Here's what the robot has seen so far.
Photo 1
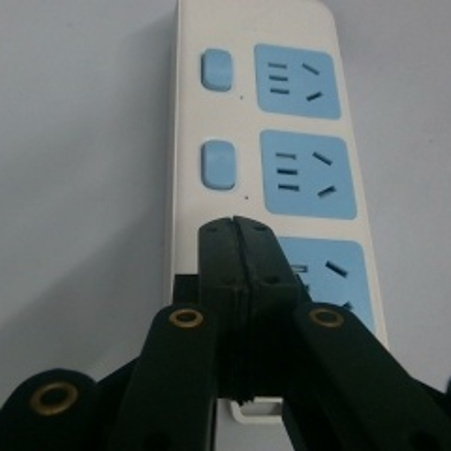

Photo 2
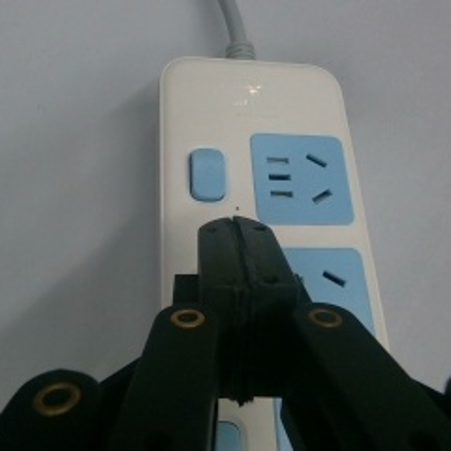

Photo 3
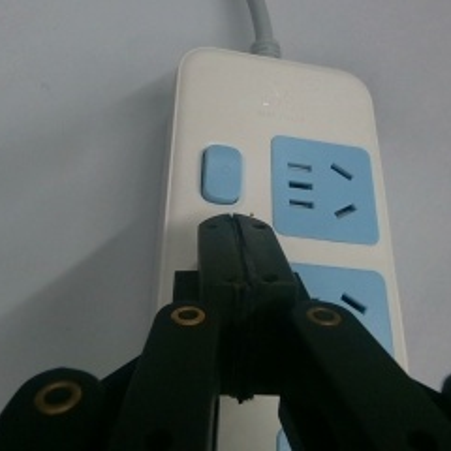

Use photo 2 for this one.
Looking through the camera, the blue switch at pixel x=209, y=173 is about 0.136m away.
